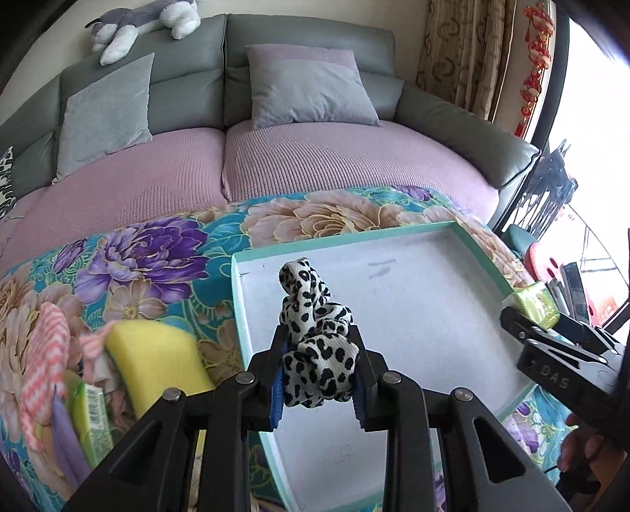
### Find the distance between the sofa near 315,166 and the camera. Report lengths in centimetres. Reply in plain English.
The depth is 43 cm.

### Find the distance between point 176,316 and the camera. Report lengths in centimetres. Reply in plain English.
The depth is 20 cm.

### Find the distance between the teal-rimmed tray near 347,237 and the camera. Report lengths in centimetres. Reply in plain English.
The depth is 25 cm.

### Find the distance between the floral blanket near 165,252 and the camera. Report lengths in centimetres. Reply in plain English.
The depth is 25 cm.

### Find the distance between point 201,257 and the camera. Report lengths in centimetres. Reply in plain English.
The depth is 25 cm.

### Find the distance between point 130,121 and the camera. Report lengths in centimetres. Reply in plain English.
The depth is 46 cm.

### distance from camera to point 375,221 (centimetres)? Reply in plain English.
Around 32 cm.

